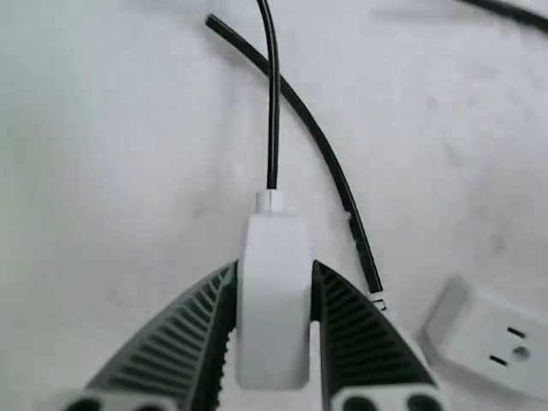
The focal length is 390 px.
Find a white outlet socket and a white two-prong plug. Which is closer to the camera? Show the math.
White outlet socket: pixel (493, 342), depth ~ 13.5 cm
White two-prong plug: pixel (275, 300), depth ~ 11.0 cm
Depths: 11.0 < 13.5
Closer to the camera: white two-prong plug
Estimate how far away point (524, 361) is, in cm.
13.5
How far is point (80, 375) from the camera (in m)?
0.163
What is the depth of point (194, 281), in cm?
14.9
